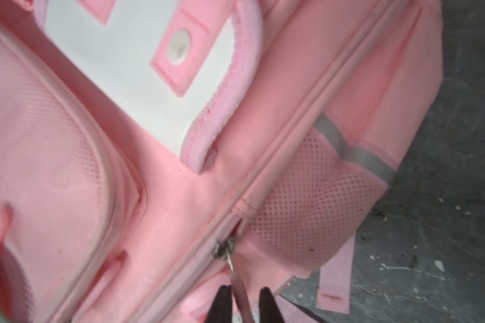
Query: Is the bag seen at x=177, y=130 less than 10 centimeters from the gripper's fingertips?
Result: yes
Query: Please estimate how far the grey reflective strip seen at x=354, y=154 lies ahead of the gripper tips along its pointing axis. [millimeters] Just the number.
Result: 47
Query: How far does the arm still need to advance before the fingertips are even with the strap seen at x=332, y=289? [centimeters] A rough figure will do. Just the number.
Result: 6
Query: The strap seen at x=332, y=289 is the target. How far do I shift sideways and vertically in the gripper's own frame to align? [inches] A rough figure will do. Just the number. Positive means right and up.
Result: 3, -3
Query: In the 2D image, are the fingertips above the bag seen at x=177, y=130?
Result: no
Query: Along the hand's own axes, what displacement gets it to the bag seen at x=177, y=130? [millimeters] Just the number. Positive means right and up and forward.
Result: -28, 66, 27
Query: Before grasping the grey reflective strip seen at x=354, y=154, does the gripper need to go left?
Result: no
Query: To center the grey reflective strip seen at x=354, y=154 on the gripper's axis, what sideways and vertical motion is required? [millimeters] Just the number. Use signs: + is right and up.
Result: 64, 48
